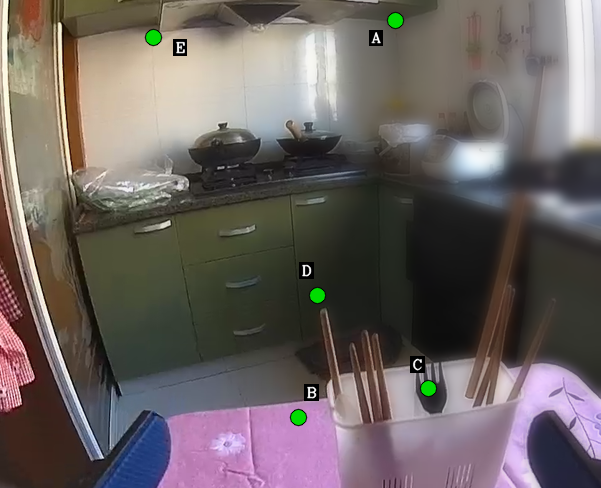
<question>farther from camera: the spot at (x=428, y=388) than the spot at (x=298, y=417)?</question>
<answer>nope</answer>
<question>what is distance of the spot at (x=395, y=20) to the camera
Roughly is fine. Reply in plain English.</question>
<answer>It's about 2.2m away.</answer>
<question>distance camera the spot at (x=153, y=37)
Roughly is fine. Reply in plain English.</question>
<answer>1.9m from the camera.</answer>
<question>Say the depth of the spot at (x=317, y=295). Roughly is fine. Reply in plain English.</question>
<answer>Depth: 2.0m.</answer>
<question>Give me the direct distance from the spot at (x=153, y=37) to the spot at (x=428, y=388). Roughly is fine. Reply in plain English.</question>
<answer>Best guess: 2.1m.</answer>
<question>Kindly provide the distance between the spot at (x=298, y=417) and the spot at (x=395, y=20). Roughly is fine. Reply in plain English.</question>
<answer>Estimated: 2.3m.</answer>
